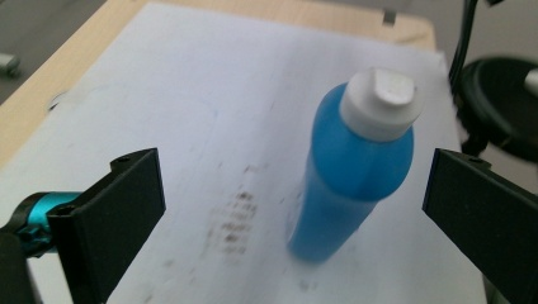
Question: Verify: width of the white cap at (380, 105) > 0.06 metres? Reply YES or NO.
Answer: NO.

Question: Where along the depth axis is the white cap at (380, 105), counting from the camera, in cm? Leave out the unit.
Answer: 11.7

